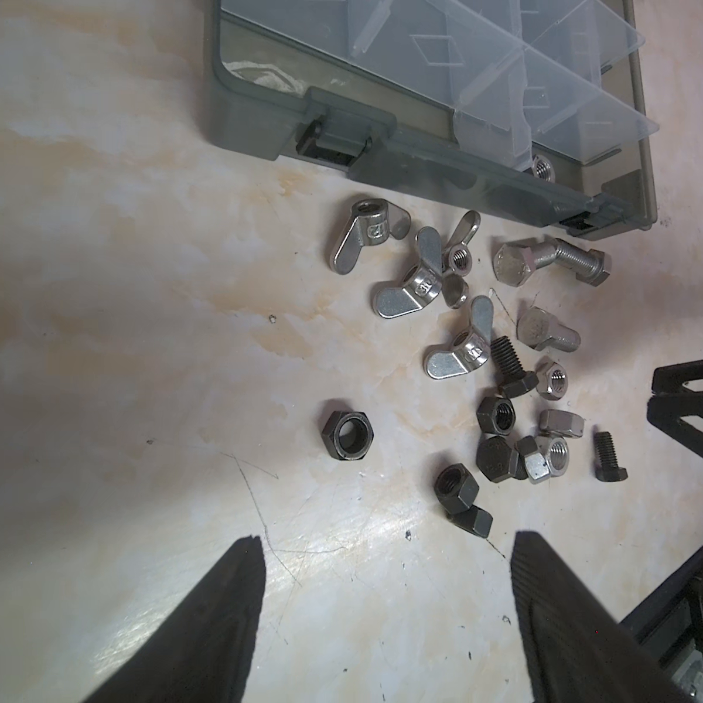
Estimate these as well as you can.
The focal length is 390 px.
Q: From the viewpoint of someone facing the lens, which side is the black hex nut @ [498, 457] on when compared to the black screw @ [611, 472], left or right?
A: right
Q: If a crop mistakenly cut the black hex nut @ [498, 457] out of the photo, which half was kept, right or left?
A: left
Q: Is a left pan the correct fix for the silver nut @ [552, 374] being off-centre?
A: no
